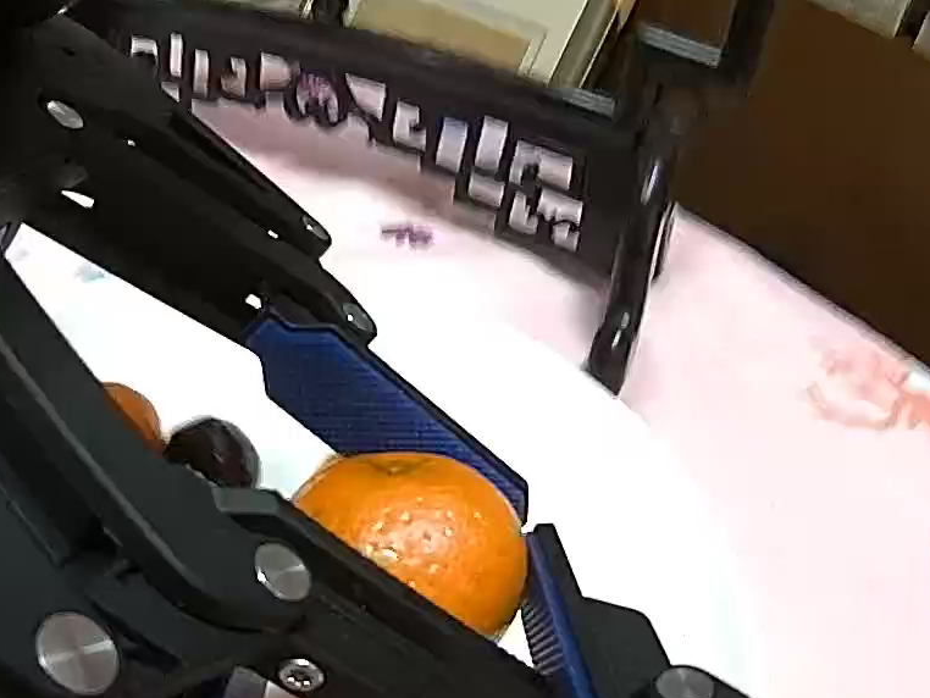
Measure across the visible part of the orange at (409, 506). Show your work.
True size ≈ 3.5 cm
Edges: (338, 458), (524, 584)
Size in pixels = √((524 − 338)² + (584 − 458)²) = 225 px
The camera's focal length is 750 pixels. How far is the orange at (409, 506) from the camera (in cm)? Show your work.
Distance = focal length × true size ÷ size in pixels = 750 × 3.5 ÷ 225 = 11.7 cm
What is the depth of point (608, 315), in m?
0.314
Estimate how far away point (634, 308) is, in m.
0.314
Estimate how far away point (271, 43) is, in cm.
37.0
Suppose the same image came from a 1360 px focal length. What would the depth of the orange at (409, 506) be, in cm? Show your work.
Distance = focal length × true size ÷ size in pixels = 1360 × 3.5 ÷ 225 = 21.2 cm
